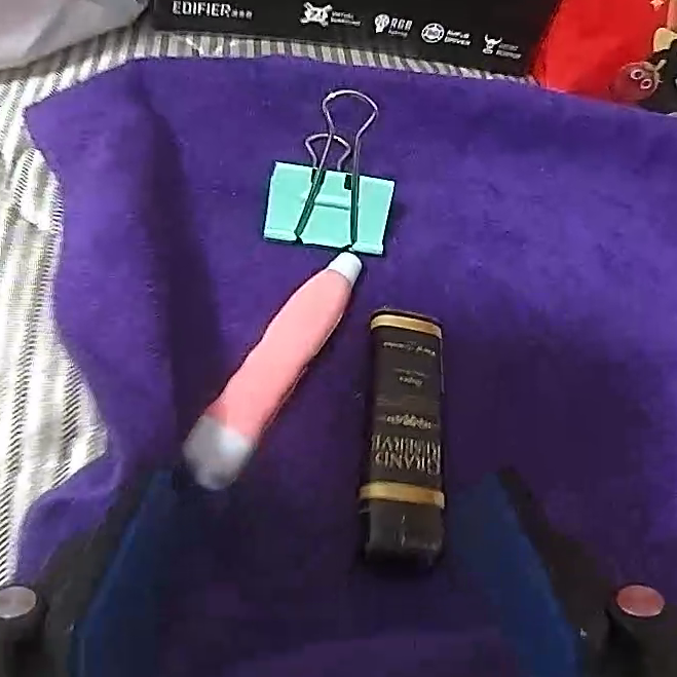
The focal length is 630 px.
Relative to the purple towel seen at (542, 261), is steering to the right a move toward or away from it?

toward

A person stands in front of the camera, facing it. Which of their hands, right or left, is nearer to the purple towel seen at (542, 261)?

left

